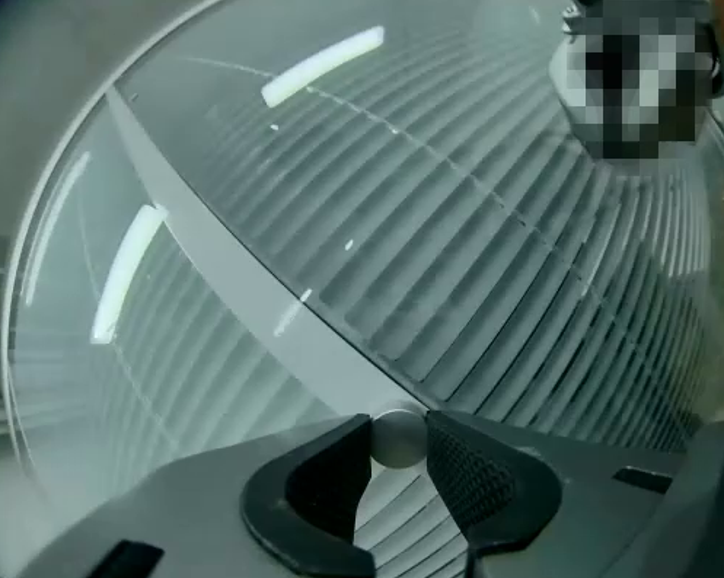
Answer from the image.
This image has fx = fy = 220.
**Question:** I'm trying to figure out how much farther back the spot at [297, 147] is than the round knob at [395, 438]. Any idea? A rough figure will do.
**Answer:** Roughly 10 centimetres.

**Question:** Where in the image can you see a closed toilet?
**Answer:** I can't see the closed toilet here.

